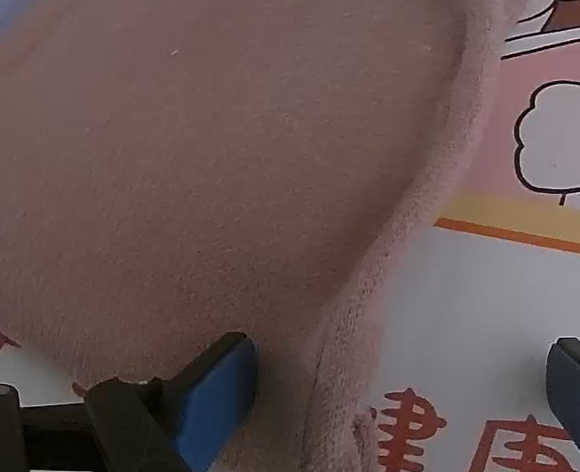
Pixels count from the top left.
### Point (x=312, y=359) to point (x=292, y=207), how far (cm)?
4.3 centimeters

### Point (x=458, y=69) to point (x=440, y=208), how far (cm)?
4.1 centimeters

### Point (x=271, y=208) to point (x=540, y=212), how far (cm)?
7.6 centimeters

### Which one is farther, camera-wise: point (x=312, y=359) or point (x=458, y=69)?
point (x=458, y=69)

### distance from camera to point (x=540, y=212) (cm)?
18.0 centimeters

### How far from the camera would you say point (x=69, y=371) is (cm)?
16.5 centimeters

